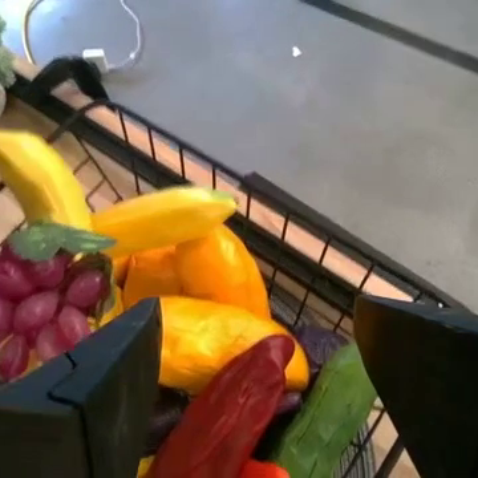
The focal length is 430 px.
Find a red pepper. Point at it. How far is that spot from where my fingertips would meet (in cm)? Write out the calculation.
Where the fingertips would meet: at (262, 313), depth ≈ 10.9 cm
Red pepper: at (207, 446), depth ≈ 21.9 cm
Forward = object depth - fingertip depth = 21.9 - 10.9 = 11.0 cm
Right of the fingertips ≈ -1.7 cm
Down from the fingertips ≈ 8.7 cm
Straight-line distance = √(forward² + right² + down²) = √(11.0² + (-1.7)² + 8.7²) = 14.1 cm
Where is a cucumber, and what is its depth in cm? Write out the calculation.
Position in the image: (332, 417)
Opposite edges: (307, 401), (356, 430)
Apparent span = √((356 - 307)² + (430 - 401)²) = 57 px
Real span ≈ 3.1 cm
Depth = focal length × real span / apparent span = 430 × 3.1 / 57 = 23.4 cm
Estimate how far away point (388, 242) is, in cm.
126.7
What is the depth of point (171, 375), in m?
0.245
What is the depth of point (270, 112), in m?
1.520
